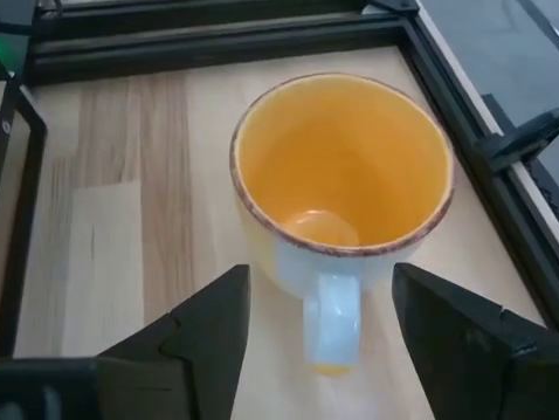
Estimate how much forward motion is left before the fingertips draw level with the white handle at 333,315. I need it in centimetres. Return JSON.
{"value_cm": 2.1}

